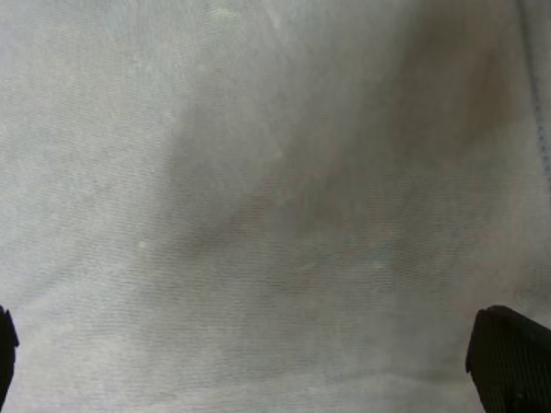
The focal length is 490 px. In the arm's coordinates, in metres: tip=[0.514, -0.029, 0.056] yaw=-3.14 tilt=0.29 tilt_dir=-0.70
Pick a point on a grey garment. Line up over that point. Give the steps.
Grey garment: at (270, 143)
Where the gripper would land: (284, 220)
Error right in the image ≈ -0.005 m
Error up in the image ≈ 0.024 m
Image right, in the arm's axes = (cos(yaw), sin(yaw)) = (cos(-3.14), sin(-3.14)) = (-1.000, -0.002)
Image up, in the arm's axes = (-sin(yaw), cos(yaw)) = (0.002, -1.000)
Move = error right × image right + error up × image up = -0.005 × (-1.000, -0.002) + 0.024 × (0.002, -1.000) = (0.005, -0.024) m
Goal = tip + move = (0.514, -0.029) + (0.005, -0.024) = (0.519, -0.053) m
Length of the move = √(0.005² + (-0.024)²) = 0.025 m
Already lined up (within 0.02 m)? 0.025 ≥ 0.02, so no
